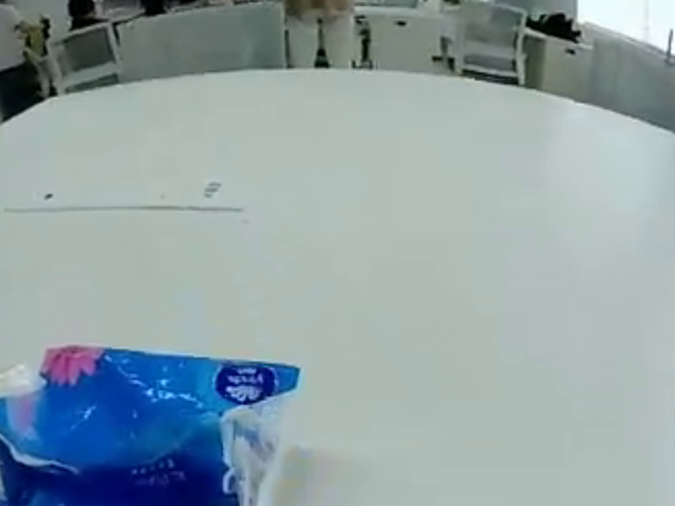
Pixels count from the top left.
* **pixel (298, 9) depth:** 2285 millimeters
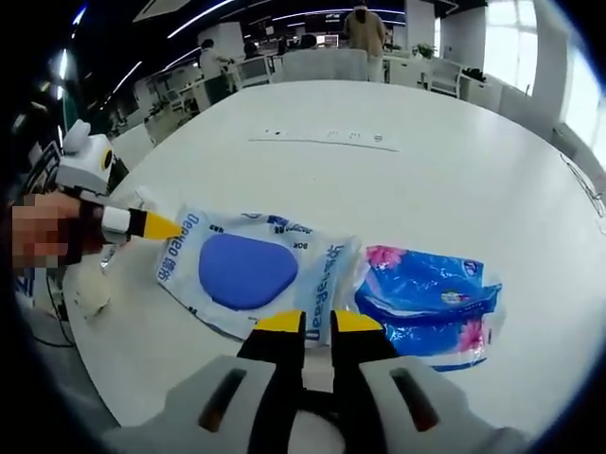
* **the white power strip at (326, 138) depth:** 341 millimeters
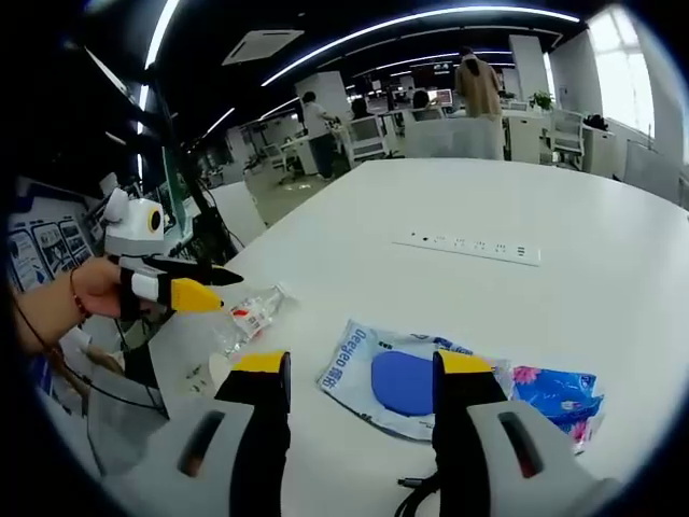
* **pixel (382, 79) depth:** 2664 millimeters
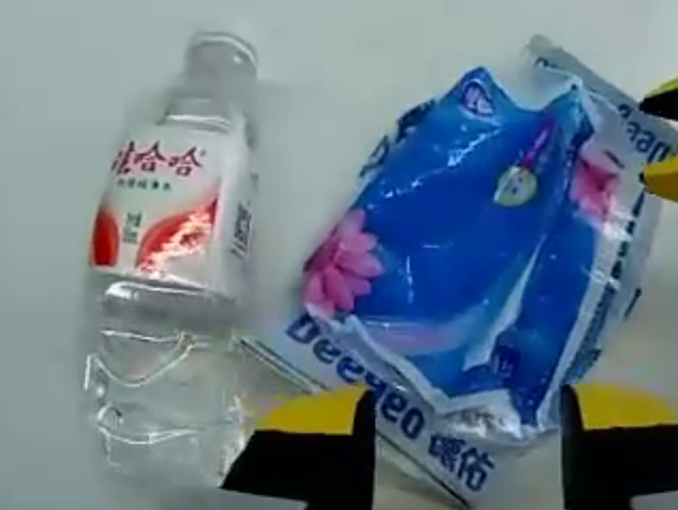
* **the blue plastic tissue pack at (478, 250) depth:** 155 millimeters
